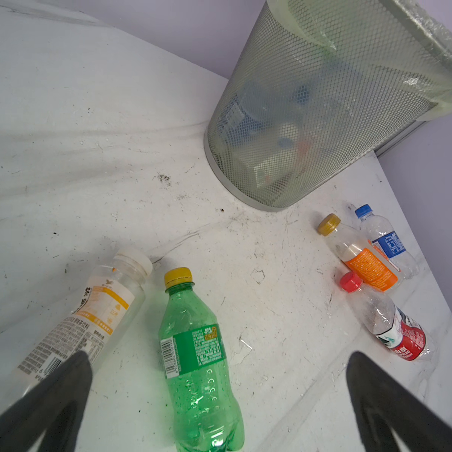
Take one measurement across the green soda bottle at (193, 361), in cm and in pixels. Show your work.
True size ≈ 5.6 cm
Endpoints: (164, 366), (225, 356)
Size in the image = √((225 - 164)² + (366 - 356)²) = 62 px
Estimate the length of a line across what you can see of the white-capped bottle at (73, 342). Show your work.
True size ≈ 4.6 cm
Endpoints: (55, 327), (100, 364)
Size in the image = √((100 - 55)² + (364 - 327)²) = 58 px
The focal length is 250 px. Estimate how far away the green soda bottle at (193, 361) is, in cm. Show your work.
Distance = focal length × true size / size in the image = 250 × 5.6 / 62 = 22.6 cm
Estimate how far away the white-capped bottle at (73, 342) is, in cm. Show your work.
Distance = focal length × true size / size in the image = 250 × 4.6 / 58 = 19.8 cm
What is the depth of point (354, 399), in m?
0.091
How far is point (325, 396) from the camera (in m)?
0.340
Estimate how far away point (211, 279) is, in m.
0.338
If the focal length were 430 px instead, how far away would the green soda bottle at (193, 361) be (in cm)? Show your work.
Distance = focal length × true size / size in the image = 430 × 5.6 / 62 = 38.8 cm
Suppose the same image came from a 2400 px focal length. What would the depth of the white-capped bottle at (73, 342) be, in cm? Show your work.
Distance = focal length × true size / size in the image = 2400 × 4.6 / 58 = 190.3 cm
